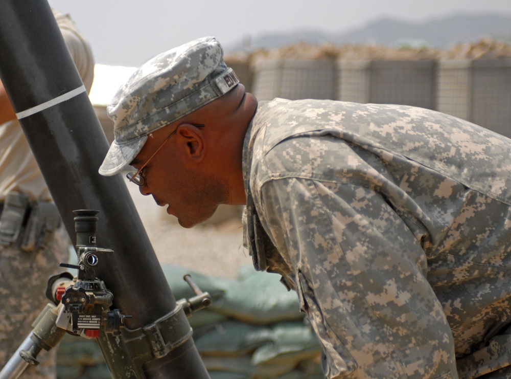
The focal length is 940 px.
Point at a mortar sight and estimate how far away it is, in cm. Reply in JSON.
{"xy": [86, 226], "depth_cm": 147.6}
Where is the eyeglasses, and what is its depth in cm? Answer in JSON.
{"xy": [138, 174], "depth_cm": 148.8}
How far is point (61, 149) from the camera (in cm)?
159.6
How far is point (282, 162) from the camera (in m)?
1.30
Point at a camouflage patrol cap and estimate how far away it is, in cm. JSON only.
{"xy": [164, 96], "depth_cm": 141.5}
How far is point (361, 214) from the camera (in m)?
1.27
